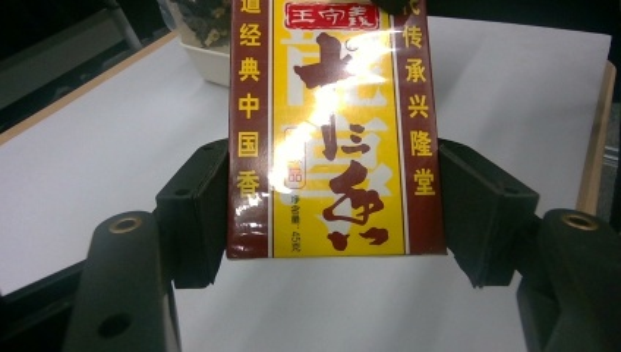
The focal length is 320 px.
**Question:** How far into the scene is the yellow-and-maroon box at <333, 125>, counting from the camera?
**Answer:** 0.081 metres

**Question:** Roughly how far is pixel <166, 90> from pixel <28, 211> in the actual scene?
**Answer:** 0.183 metres

